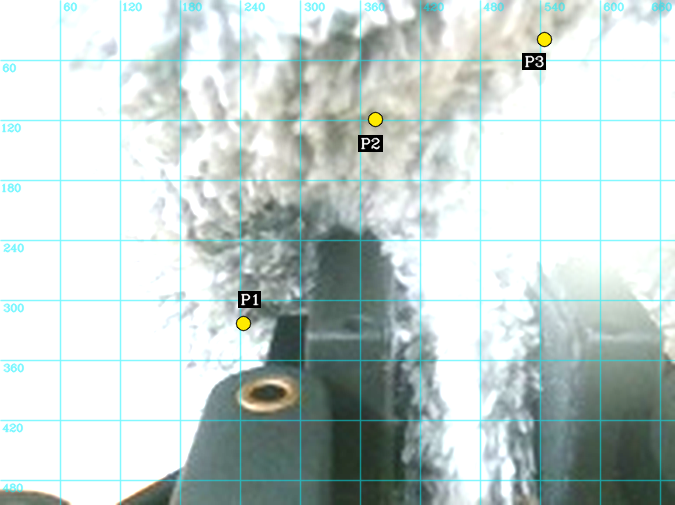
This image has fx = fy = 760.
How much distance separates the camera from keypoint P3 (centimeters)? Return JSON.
{"answer_cm": 7.1}
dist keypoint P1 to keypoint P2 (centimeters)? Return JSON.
{"answer_cm": 3.2}
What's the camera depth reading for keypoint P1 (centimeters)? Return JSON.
{"answer_cm": 9.3}
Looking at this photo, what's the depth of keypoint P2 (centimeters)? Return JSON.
{"answer_cm": 7.7}
